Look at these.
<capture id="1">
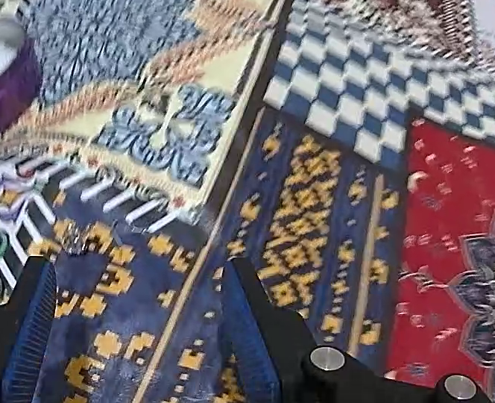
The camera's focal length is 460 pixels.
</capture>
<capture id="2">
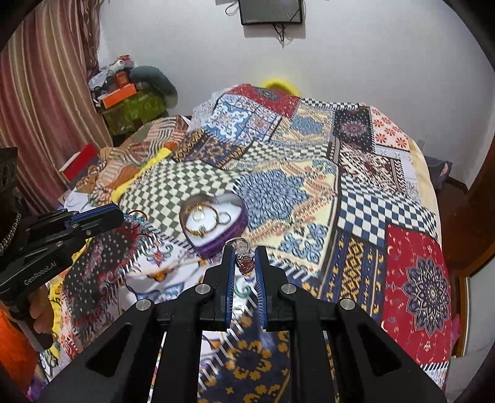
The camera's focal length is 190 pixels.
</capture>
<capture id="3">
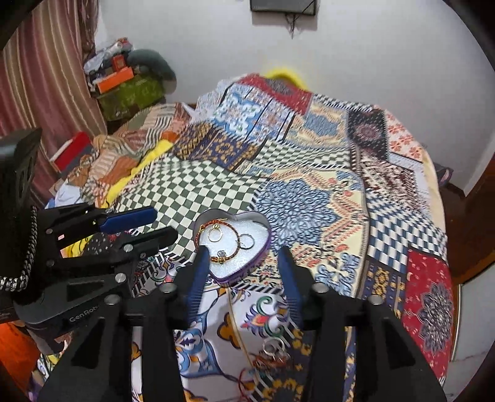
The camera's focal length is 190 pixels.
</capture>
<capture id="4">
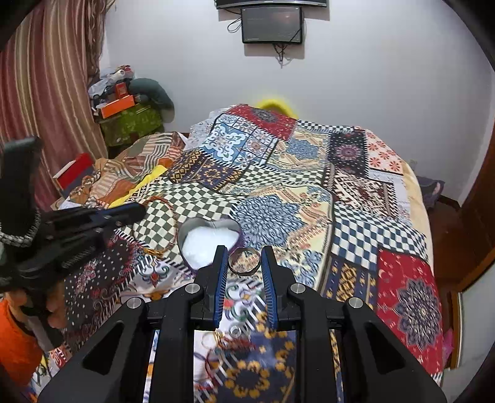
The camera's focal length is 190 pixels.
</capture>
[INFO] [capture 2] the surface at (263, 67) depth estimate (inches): 42.6
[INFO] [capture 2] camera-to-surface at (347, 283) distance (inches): 7.0
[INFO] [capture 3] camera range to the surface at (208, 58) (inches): 43.3
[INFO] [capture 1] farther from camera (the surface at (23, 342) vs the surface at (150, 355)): surface at (150, 355)
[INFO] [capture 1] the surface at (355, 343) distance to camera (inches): 7.0
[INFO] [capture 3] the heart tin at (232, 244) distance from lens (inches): 9.2
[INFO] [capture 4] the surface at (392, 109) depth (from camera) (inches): 35.3
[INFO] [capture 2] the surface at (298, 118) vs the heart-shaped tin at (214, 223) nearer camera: heart-shaped tin at (214, 223)
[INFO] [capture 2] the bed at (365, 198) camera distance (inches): 9.9
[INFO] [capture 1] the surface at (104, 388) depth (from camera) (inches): 5.4
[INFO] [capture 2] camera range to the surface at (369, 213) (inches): 9.3
